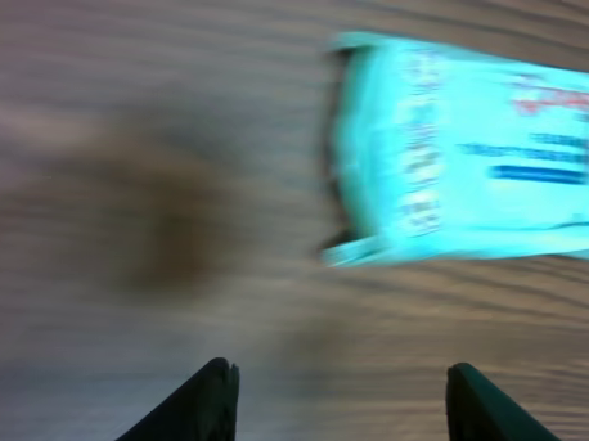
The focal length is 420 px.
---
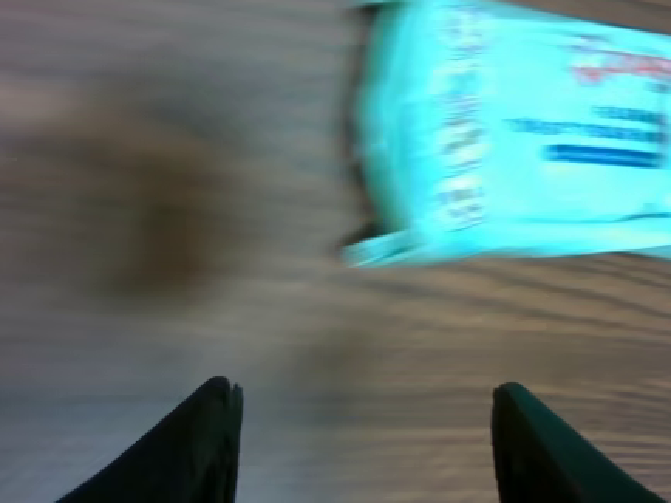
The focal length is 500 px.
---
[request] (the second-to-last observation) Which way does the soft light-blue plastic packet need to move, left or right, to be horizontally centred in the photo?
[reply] Left.
